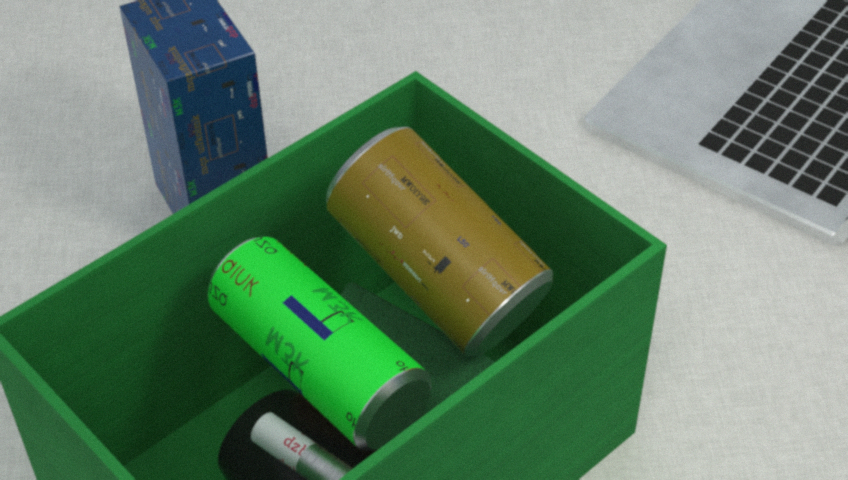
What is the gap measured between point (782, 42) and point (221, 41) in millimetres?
478

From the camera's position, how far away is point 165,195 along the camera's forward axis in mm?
1007

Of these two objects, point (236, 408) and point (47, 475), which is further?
point (236, 408)

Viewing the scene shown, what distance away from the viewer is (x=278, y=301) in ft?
2.440

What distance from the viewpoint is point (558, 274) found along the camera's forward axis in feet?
2.740

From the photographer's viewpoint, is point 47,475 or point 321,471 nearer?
point 321,471

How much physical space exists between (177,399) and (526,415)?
23.5 centimetres

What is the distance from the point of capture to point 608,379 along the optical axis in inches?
31.25

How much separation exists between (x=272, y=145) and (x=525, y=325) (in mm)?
272

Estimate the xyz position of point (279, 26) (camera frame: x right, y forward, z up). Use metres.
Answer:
(-0.120, 1.158, 0.177)

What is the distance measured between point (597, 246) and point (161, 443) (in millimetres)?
298

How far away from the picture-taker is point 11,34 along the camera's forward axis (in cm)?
115.4

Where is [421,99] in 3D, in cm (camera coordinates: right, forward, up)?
(-0.2, 85.2, 8.6)

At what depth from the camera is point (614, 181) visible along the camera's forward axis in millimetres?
1027

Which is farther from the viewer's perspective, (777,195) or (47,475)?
(777,195)

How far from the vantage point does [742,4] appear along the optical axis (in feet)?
3.786

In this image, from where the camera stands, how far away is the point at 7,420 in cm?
88.2
